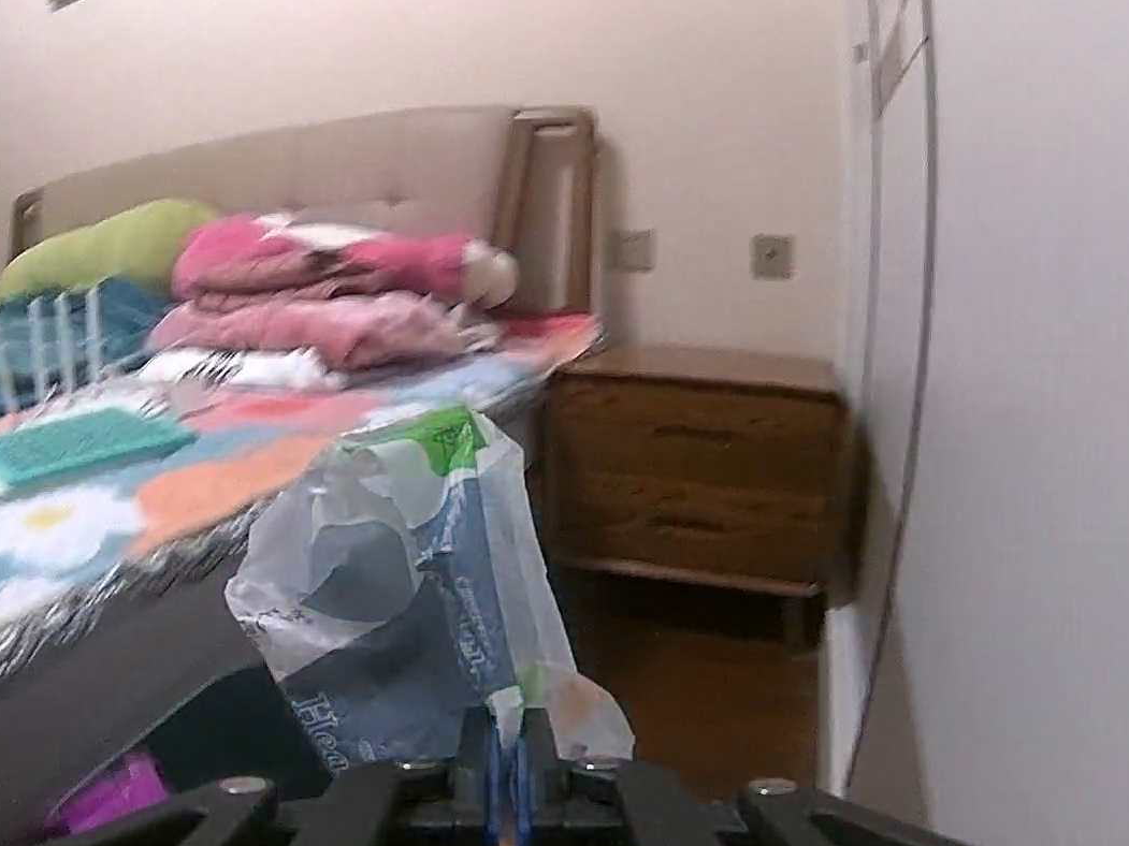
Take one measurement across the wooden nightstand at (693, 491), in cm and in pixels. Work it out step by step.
True size ≈ 48.5 cm
Opposite edges: (545, 483), (842, 501)
Apparent size = √((842 − 545)² + (501 − 483)²) = 298 px
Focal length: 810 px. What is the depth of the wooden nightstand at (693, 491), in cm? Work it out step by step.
Depth = focal length × true size / apparent size = 810 × 48.5 / 298 = 131.8 cm
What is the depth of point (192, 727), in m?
0.390
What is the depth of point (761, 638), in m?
1.338
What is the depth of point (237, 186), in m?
1.611
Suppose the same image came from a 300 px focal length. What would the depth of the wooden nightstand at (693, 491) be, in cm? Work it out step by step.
Depth = focal length × true size / apparent size = 300 × 48.5 / 298 = 48.8 cm
